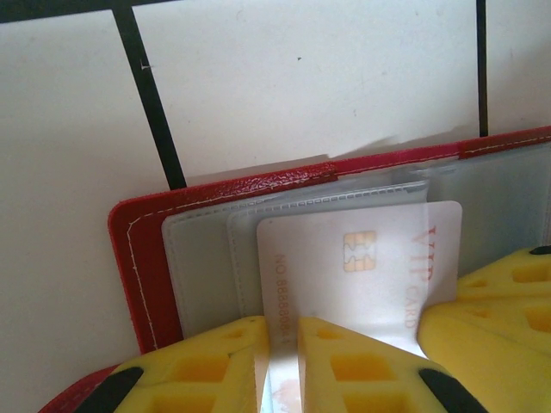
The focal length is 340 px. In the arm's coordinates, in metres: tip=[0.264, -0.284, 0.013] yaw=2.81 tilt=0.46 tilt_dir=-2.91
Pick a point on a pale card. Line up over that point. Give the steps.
Pale card: pixel (367, 285)
Going straight down, the gripper lands at: (279, 332)
Error right in the picture ≈ 0.023 m
Error up in the picture ≈ 0.013 m
Picture right, in the arm's axes = (cos(yaw), sin(yaw)) = (cos(2.81), sin(2.81)) = (-0.946, 0.326)
Picture up, in the arm's axes = (-sin(yaw), cos(yaw)) = (-0.326, -0.946)
Move = error right * picture right + error up * picture up = 0.023 * (-0.946, 0.326) + 0.013 * (-0.326, -0.946) = (-0.026, -0.005) m
New position = tip + move = (0.264, -0.284) + (-0.026, -0.005) = (0.238, -0.289) m
Length of the move = sqrt((-0.026)^2 + (-0.005)^2) = 0.026 m
Lined up already (within 0.02 m)? 0.026 >= 0.02, so no
